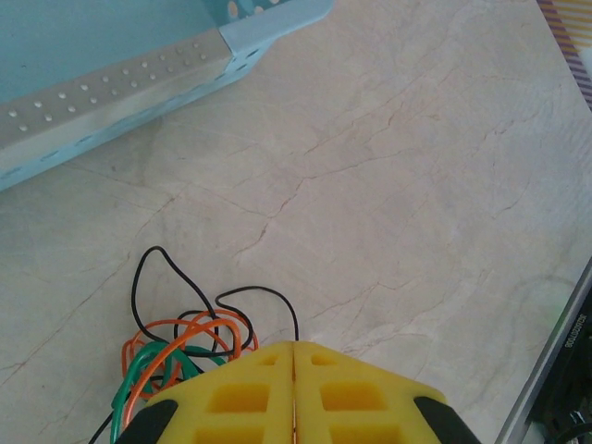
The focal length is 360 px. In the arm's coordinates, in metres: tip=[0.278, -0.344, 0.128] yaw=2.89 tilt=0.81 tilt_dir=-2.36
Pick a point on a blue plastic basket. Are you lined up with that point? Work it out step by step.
Blue plastic basket: pixel (196, 46)
Spot straight below the gripper: (193, 333)
Offset right in the image ≈ -0.026 m
Offset up in the image ≈ 0.097 m
Image right, in the arm's axes = (cos(yaw), sin(yaw)) = (cos(2.89), sin(2.89)) = (-0.969, 0.249)
Image up, in the arm's axes = (-sin(yaw), cos(yaw)) = (-0.249, -0.969)
Move = offset right · image right + offset up · image up = -0.026 · (-0.969, 0.249) + 0.097 · (-0.249, -0.969) = (0.001, -0.100) m
Goal = tip + move = (0.278, -0.344) + (0.001, -0.100) = (0.279, -0.444) m
Distance to move = √(0.001² + (-0.100)²) = 0.100 m
Lined up (within 0.02 m)? 0.100 ≥ 0.02, so no
